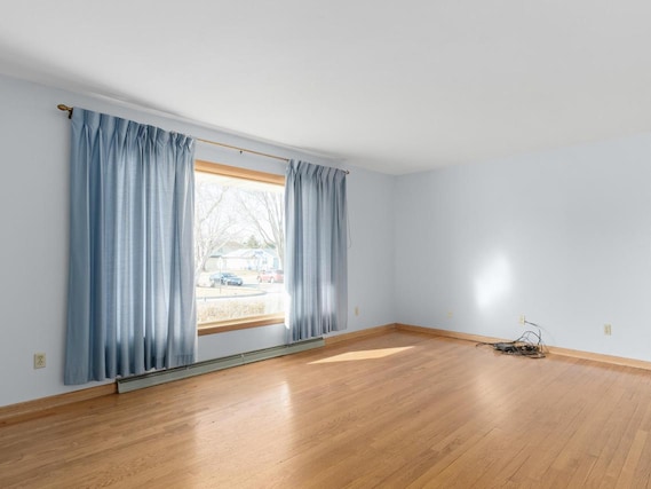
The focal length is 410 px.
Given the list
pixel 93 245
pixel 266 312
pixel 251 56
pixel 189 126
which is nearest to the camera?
pixel 251 56

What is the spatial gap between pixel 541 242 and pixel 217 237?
383cm

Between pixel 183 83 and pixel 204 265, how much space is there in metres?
1.88

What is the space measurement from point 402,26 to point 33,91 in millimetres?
2755

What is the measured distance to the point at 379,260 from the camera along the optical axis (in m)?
6.24

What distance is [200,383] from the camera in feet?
12.2

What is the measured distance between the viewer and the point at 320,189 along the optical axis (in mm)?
5227

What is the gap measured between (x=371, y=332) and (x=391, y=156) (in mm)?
2539

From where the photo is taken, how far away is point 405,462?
7.54 ft

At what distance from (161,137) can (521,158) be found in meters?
4.21

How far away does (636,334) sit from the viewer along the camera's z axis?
4226mm

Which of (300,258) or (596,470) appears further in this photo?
(300,258)

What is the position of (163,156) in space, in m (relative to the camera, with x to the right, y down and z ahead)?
(-1.48, -0.80, 3.73)

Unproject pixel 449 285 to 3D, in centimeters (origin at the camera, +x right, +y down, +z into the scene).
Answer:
(177, 59, 583)

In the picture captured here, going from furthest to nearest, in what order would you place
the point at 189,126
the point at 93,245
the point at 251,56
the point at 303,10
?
1. the point at 189,126
2. the point at 93,245
3. the point at 251,56
4. the point at 303,10

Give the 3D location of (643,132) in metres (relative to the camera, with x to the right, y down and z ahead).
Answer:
(3.27, -1.15, 4.17)

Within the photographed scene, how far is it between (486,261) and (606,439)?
121 inches

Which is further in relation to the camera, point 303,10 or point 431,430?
point 431,430

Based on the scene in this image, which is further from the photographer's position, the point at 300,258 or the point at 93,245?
the point at 300,258

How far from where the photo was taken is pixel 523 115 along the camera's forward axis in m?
3.68

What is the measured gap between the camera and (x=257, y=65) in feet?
9.03

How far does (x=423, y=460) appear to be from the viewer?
231 cm

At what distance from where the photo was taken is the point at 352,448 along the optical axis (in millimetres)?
2467
